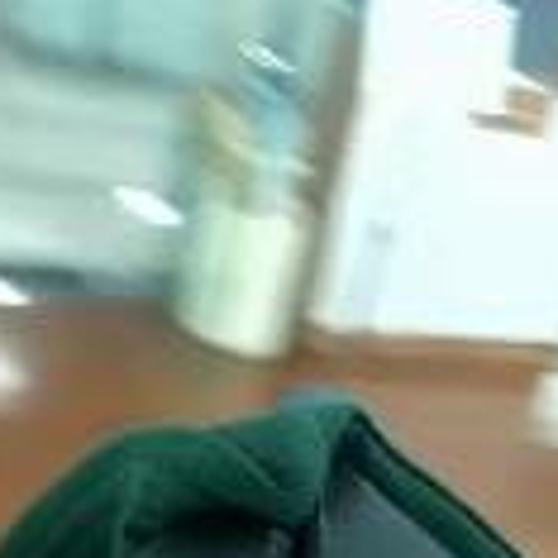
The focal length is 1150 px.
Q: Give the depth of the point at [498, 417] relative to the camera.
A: approximately 154.9 centimeters
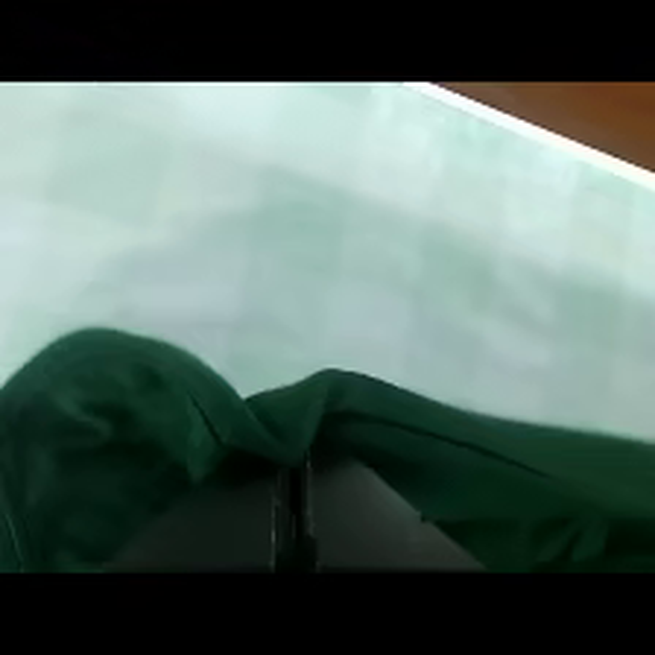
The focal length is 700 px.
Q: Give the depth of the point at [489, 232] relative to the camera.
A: approximately 30.4 centimeters
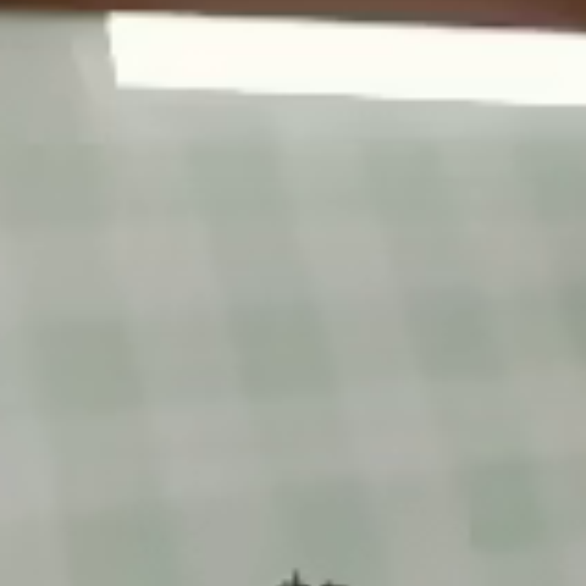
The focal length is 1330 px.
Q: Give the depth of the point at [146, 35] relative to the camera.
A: approximately 53.5 centimeters
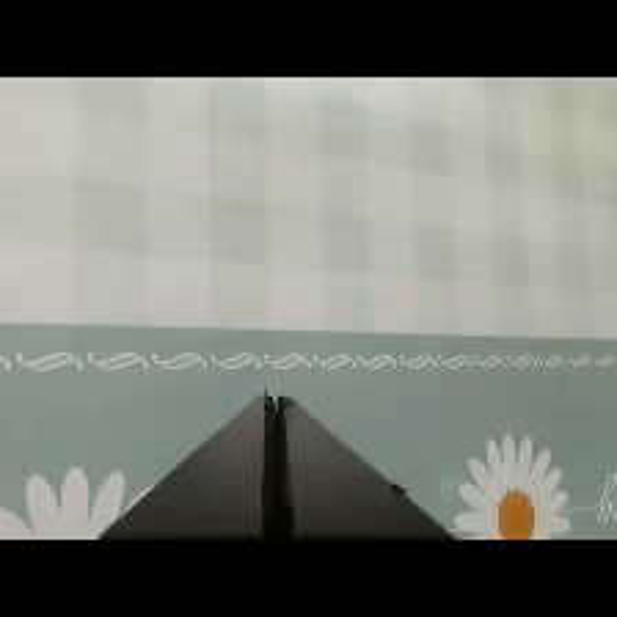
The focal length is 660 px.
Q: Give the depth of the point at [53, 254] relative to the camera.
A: approximately 33.5 centimeters
